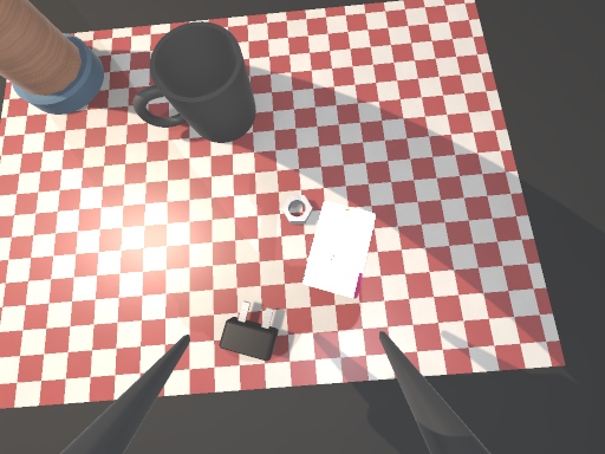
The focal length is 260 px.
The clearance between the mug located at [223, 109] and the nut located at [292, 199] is 8.7 cm.
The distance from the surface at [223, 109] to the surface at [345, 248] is 16.9 cm.
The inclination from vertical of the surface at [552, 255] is 90°.
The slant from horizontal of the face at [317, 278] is 0°.
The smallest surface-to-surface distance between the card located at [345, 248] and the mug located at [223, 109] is 11.3 cm.
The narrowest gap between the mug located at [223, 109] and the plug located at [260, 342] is 16.5 cm.
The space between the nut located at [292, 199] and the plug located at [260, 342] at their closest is 8.1 cm.
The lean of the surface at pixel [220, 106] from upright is 1°.
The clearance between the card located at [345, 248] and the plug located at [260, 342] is 3.6 cm.
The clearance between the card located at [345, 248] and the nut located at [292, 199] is 0.8 cm.
